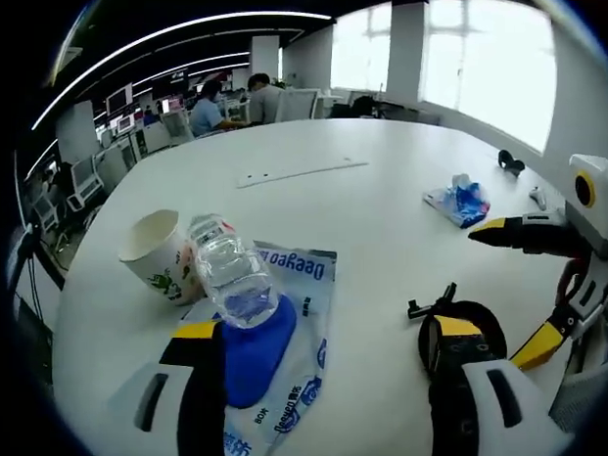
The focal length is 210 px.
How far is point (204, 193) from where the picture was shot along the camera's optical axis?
36.8 centimetres

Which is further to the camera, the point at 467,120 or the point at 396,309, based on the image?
the point at 467,120

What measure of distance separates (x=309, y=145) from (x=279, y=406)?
1.924 feet

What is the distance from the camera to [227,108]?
2.390 m

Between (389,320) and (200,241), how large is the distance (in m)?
0.189

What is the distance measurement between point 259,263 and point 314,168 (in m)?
0.315

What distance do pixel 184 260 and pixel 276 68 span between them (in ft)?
19.219

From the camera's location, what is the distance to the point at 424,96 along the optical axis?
77.80 inches

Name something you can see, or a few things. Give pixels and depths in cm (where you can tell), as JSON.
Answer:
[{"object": "clear plastic bottle", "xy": [232, 272]}, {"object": "paper cup", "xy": [159, 252], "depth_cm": 13.9}]

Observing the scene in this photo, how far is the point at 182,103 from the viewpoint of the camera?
89.39 inches

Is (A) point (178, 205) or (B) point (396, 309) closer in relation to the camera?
(B) point (396, 309)

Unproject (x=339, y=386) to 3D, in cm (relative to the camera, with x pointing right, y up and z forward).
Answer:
(2.5, -12.2, 12.5)

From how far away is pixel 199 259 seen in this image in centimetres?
16.1

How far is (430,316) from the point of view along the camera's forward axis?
152mm

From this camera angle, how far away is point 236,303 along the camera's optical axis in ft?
0.484

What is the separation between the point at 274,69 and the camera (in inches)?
166.25

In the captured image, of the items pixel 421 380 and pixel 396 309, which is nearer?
pixel 421 380

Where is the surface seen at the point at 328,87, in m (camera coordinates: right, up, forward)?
(0.465, 3.061, 3.742)
